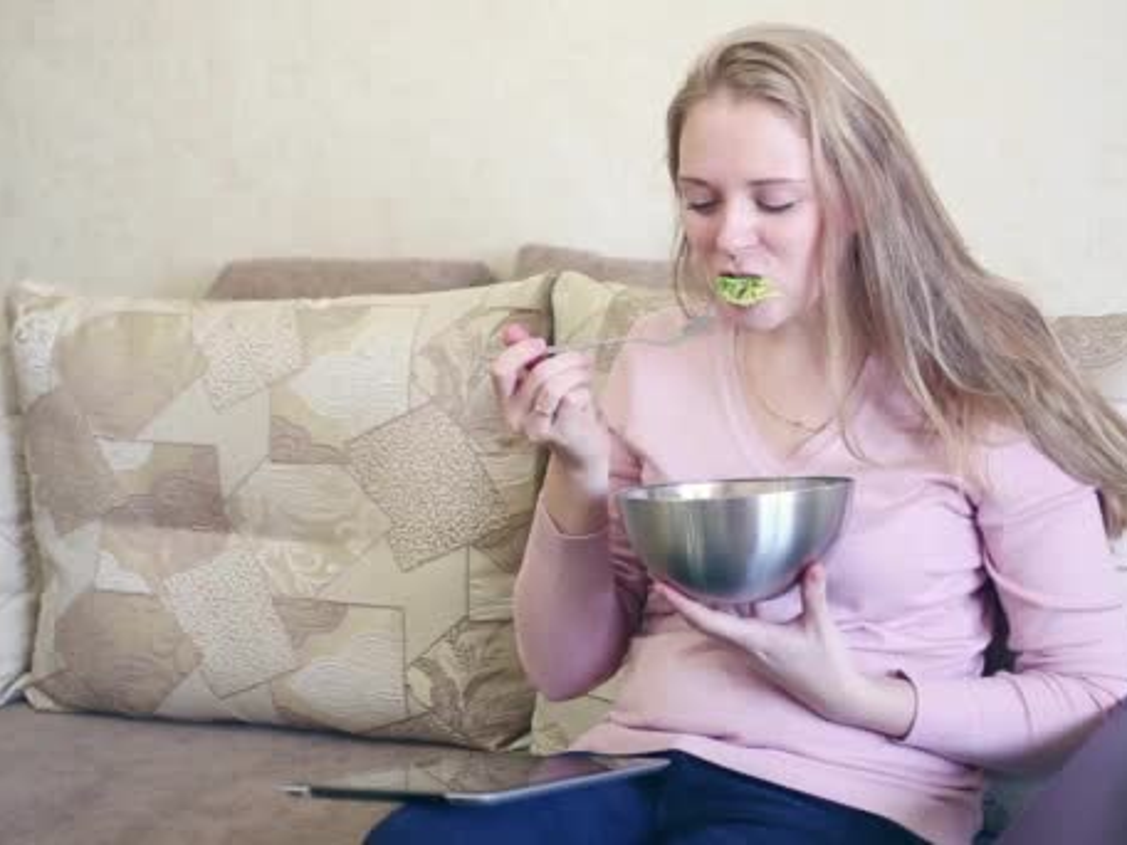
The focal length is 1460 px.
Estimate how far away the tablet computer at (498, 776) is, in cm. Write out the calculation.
Edges: (282, 790), (668, 761)
Real size ≈ 28.3 cm
Size in the image = √((668 - 282)² + (790 - 761)²) = 387 px
Depth = focal length · real size / size in the image = 1460 · 28.3 / 387 = 106.8 cm
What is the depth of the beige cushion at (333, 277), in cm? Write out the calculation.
Edges: (215, 279), (495, 279)
Real size ≈ 38.2 cm
Size in the image = 495 - 215 = 280 px
Depth = focal length · real size / size in the image = 1460 · 38.2 / 280 = 199.2 cm
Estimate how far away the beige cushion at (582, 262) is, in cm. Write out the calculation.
Edges: (515, 259), (670, 271)
Real size ≈ 19.1 cm
Size in the image = √((670 - 515)² + (271 - 259)²) = 155 px
Depth = focal length · real size / size in the image = 1460 · 19.1 / 155 = 179.9 cm
